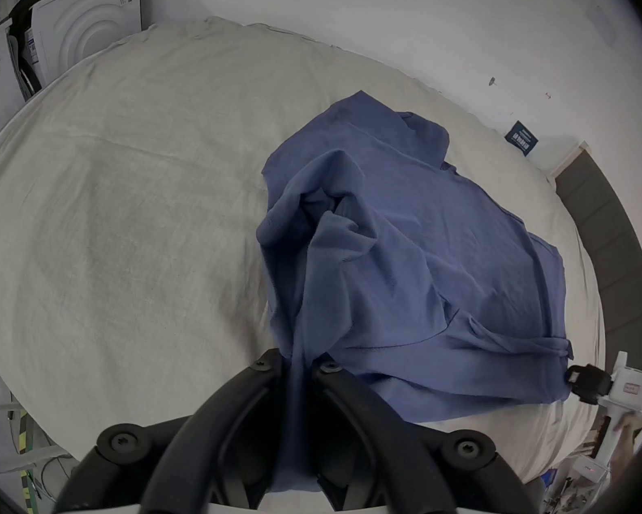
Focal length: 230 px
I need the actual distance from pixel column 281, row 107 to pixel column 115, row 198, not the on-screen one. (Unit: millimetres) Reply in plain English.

Straight line: 246 millimetres.

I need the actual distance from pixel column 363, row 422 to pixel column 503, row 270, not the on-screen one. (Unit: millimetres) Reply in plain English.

Straight line: 335 millimetres.

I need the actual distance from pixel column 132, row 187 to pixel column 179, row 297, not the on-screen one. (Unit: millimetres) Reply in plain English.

Straight line: 132 millimetres.

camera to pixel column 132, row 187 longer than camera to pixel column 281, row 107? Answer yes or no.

no

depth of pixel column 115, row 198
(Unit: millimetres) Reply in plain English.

Roughly 163 millimetres.

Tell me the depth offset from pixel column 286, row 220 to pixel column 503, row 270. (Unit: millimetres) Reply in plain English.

105 millimetres, approximately.

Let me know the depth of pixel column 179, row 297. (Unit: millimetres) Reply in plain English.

153 millimetres, roughly.

